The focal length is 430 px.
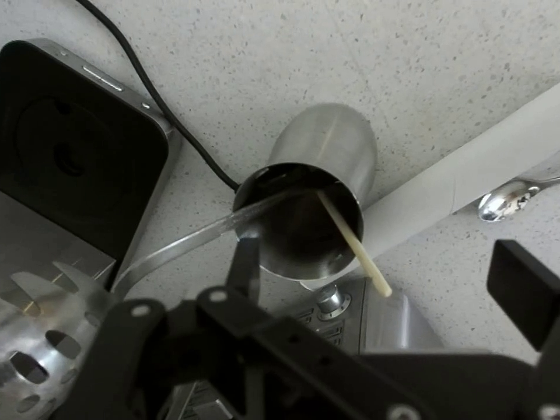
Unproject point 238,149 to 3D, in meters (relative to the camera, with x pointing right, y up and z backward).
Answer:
(-0.040, 0.059, -0.419)

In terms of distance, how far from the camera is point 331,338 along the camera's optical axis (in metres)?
0.387

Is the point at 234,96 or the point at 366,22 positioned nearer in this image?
the point at 366,22

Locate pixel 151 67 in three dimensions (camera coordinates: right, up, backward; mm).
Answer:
(-119, 132, -403)

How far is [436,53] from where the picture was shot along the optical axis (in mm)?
340

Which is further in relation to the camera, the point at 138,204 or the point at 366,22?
the point at 138,204

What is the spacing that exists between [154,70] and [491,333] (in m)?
0.431

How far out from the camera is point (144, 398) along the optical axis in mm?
82

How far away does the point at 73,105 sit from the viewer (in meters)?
0.398

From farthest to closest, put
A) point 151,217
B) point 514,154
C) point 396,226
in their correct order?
point 151,217, point 396,226, point 514,154

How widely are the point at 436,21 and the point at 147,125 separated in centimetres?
25.7

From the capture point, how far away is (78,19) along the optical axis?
15.67 inches

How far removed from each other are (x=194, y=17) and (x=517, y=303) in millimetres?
343

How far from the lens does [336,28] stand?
0.350 metres

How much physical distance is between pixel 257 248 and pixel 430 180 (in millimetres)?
253

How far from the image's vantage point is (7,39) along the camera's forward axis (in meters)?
0.425

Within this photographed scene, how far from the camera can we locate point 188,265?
19.71 inches

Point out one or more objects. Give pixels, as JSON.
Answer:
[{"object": "tall metal tumbler", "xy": [328, 137]}]
